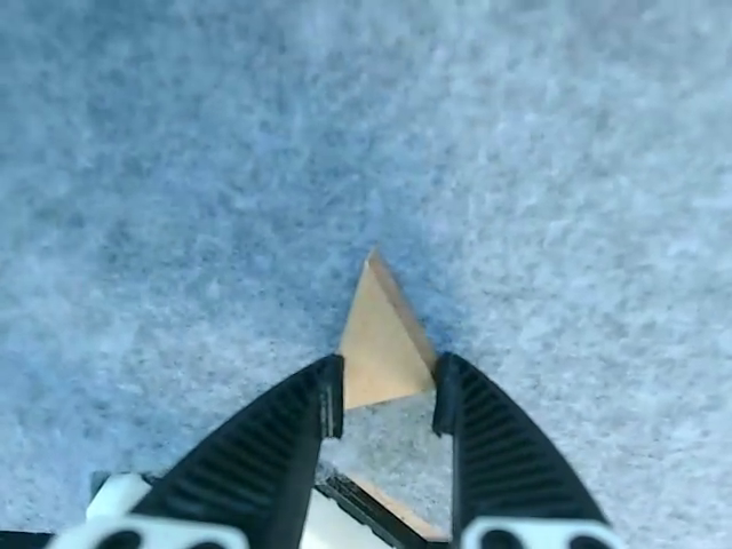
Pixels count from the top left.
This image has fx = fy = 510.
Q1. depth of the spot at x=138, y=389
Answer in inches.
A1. 5.6 inches

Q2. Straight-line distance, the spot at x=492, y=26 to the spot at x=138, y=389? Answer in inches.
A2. 4.9 inches

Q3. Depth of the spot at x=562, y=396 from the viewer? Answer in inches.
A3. 4.8 inches

